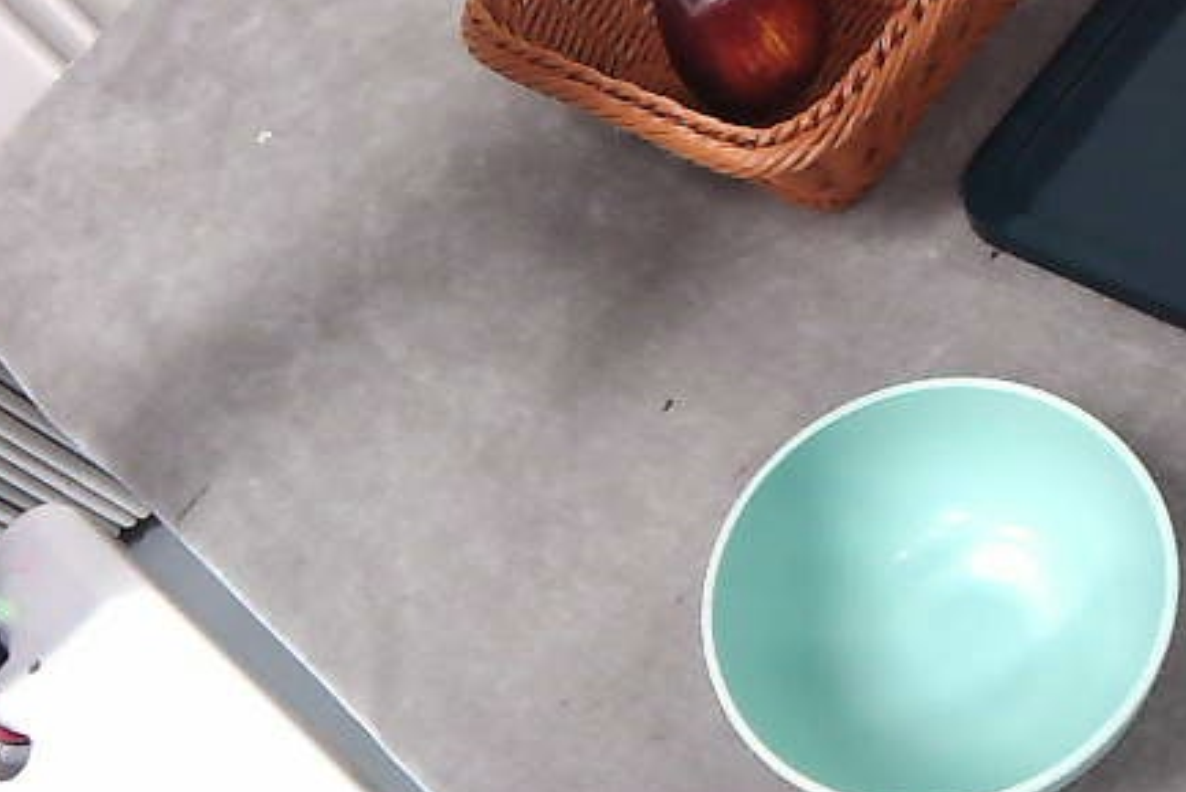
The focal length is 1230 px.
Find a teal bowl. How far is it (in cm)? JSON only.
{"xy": [943, 596], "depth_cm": 36.5}
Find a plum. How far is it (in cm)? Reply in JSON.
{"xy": [738, 1], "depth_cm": 41.9}
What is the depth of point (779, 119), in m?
0.45
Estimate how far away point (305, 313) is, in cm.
53.1
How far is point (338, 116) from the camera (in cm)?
58.2
